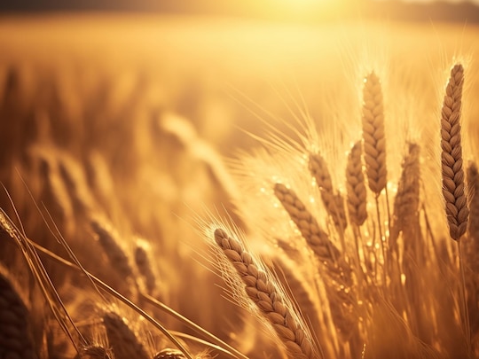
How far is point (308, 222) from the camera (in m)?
0.66
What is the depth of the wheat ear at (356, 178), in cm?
65.4
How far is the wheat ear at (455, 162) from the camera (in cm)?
61.9
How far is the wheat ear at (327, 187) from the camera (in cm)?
66.7
